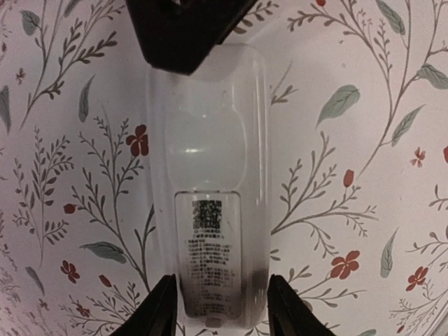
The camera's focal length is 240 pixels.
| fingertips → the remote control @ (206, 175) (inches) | 2.0 |
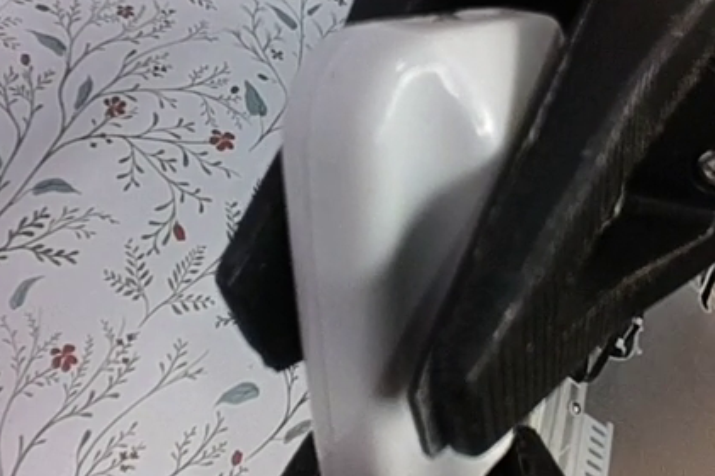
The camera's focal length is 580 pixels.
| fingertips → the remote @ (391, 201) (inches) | 2.5 |
